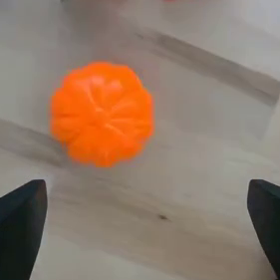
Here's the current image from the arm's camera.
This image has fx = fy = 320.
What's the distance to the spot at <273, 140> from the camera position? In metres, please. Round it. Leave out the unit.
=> 0.19
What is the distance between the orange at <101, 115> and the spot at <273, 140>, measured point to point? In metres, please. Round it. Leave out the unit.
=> 0.11
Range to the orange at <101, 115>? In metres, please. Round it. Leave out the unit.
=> 0.15
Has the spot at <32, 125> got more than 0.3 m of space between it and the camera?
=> No.
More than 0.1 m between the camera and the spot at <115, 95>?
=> Yes.
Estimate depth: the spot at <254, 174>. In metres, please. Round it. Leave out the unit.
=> 0.20
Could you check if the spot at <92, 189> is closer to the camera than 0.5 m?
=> Yes.
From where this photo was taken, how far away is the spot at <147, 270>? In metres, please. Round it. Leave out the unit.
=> 0.20
